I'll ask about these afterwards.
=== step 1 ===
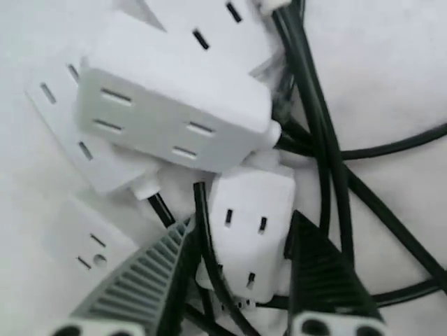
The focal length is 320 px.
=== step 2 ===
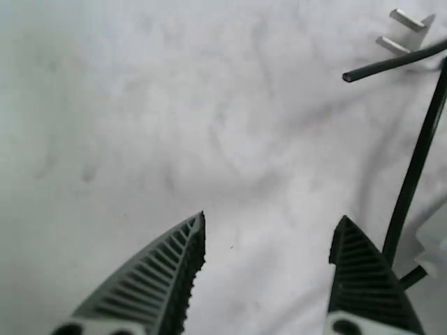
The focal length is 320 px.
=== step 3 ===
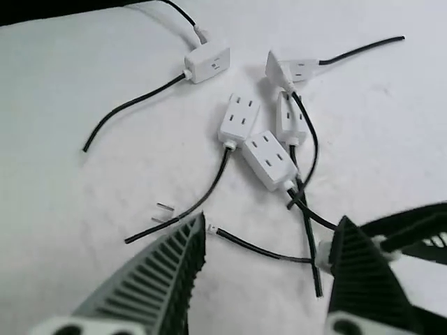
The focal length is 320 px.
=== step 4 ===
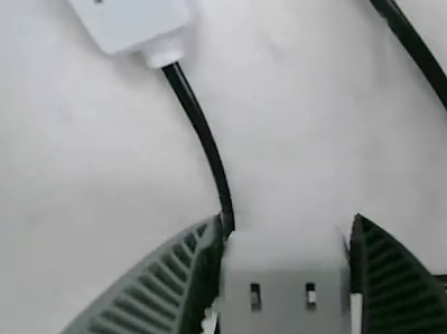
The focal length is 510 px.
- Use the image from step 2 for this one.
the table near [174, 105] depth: 14 cm.
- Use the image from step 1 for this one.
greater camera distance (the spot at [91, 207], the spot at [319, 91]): The spot at [91, 207].
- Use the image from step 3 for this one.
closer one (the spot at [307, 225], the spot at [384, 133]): The spot at [307, 225].
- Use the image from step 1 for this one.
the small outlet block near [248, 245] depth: 11 cm.
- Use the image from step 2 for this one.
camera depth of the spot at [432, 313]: 14 cm.
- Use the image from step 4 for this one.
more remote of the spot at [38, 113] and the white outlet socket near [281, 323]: The spot at [38, 113].
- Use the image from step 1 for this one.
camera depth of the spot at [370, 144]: 10 cm.
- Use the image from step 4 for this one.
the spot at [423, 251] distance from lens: 17 cm.
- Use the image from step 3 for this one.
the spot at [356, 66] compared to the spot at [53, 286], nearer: The spot at [53, 286].
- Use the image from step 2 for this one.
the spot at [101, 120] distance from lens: 15 cm.
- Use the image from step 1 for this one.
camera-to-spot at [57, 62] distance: 10 cm.
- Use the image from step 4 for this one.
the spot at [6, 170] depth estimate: 16 cm.
